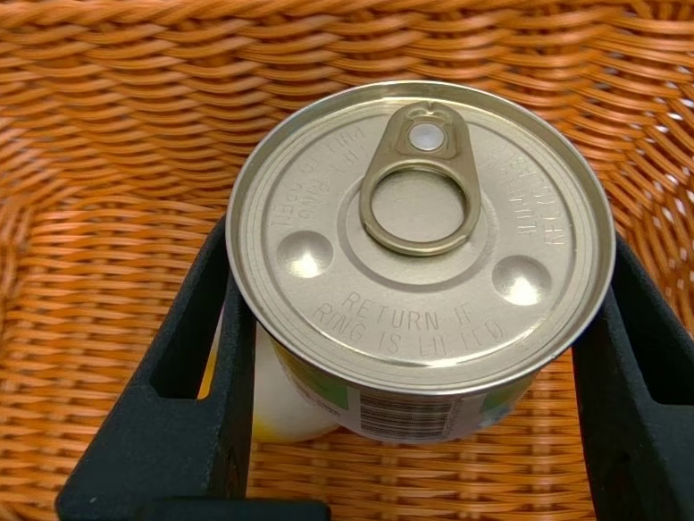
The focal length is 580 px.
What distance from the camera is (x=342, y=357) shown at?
3.53 inches

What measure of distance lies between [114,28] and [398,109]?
4.05 inches

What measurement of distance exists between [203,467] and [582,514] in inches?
5.97

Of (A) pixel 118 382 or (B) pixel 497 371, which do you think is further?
(A) pixel 118 382

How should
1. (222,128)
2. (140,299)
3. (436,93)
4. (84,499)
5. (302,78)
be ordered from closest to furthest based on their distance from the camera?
1. (84,499)
2. (436,93)
3. (302,78)
4. (222,128)
5. (140,299)

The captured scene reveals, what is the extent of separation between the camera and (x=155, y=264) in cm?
22.4

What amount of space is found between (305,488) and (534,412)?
81 millimetres

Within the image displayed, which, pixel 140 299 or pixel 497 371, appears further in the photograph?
pixel 140 299

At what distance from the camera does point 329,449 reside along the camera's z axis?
0.198m

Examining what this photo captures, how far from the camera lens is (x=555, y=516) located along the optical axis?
0.183m

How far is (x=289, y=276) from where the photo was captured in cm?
9.7

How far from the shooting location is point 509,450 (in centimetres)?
19.1

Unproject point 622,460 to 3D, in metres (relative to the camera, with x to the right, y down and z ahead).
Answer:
(0.041, 0.030, 0.086)

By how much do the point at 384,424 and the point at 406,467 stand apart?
0.102 meters

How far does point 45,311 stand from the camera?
8.75 inches

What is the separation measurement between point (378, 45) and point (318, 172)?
0.073 m

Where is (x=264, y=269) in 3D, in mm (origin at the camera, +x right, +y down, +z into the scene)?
(-14, 1, 98)

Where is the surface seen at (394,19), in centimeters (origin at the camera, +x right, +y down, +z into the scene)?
(1.3, -6.6, 15.7)

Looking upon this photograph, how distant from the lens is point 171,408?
0.083 meters

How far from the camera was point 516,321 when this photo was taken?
0.092m

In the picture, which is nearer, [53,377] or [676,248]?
[676,248]

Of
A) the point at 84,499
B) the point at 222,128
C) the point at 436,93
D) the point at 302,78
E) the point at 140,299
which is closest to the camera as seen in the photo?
the point at 84,499

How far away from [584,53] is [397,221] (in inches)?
3.94
